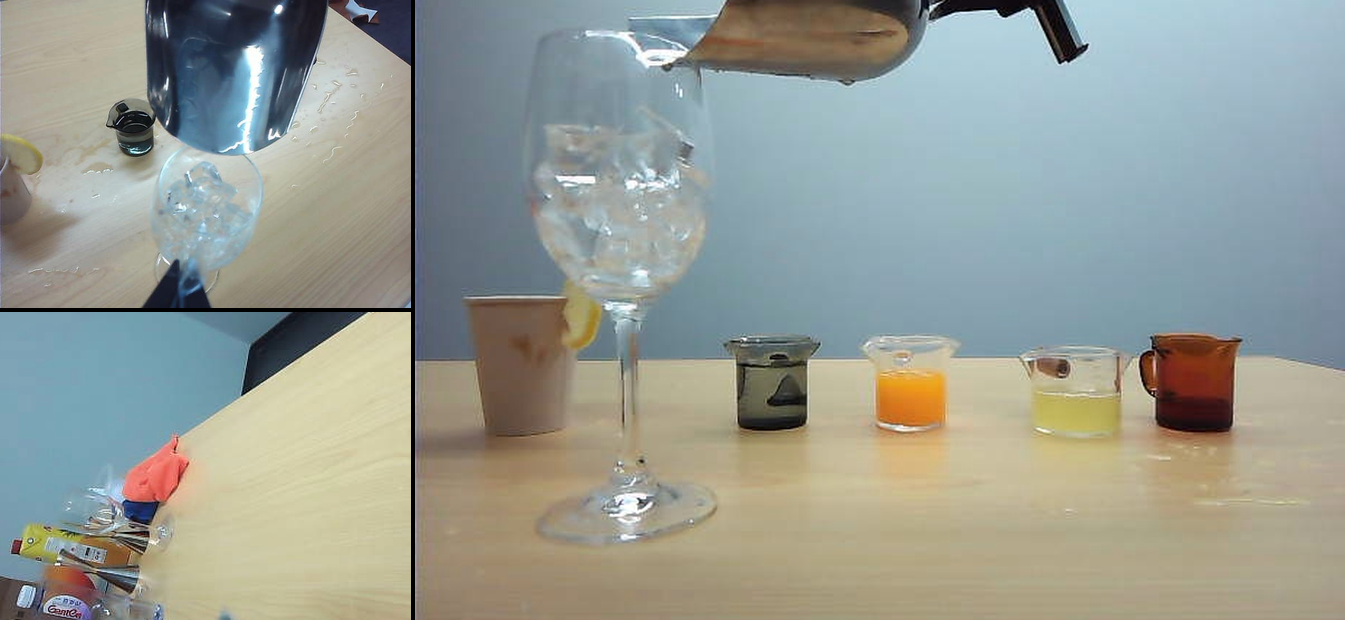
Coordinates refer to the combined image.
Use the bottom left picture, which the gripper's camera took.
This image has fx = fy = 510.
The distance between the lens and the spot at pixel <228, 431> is 90 cm.
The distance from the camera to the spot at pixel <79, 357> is 215 cm.
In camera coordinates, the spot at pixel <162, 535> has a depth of 102 cm.
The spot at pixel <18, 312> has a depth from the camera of 205 cm.
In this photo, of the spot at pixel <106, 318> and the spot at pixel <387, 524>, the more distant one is the spot at pixel <106, 318>.
